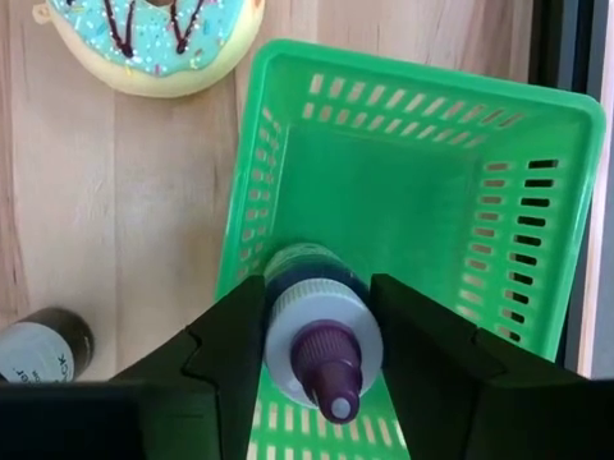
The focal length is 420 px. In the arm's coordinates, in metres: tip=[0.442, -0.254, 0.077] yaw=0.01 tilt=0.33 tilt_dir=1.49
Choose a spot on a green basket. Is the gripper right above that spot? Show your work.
Green basket: pixel (417, 192)
Spot straight below the gripper: (327, 296)
Error right in the image: about 0.050 m
Error up in the image: about 0.031 m
Image right, in the arm's axes = (cos(yaw), sin(yaw)) = (cos(0.01), sin(0.01)) = (1.000, 0.010)
Image up, in the arm's axes = (-sin(yaw), cos(yaw)) = (-0.010, 1.000)
Move = error right * image right + error up * image up = 0.050 * (1.000, 0.010) + 0.031 * (-0.010, 1.000) = (0.050, 0.032) m
Target = tip + move = (0.442, -0.254) + (0.050, 0.032) = (0.492, -0.222) m
Length of the move = sqrt(0.050^2 + 0.032^2) = 0.059 m
Lined up (within 0.02 m)? 0.059 >= 0.02, so no
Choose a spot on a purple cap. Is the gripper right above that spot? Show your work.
Purple cap: pixel (330, 360)
Spot straight below the gripper: (327, 296)
Error right in the image: about -0.003 m
Error up in the image: about -0.007 m
Image right, in the arm's axes = (cos(yaw), sin(yaw)) = (cos(0.01), sin(0.01)) = (1.000, 0.010)
Image up, in the arm's axes = (-sin(yaw), cos(yaw)) = (-0.010, 1.000)
Move = error right * image right + error up * image up = -0.003 * (1.000, 0.010) + (-0.007) * (-0.010, 1.000) = (-0.003, -0.007) m
Target = tip + move = (0.442, -0.254) + (-0.003, -0.007) = (0.439, -0.261) m
Length of the move = sqrt((-0.003)^2 + (-0.007)^2) = 0.008 m
Lined up (within 0.02 m)? 0.008 < 0.02, so yes
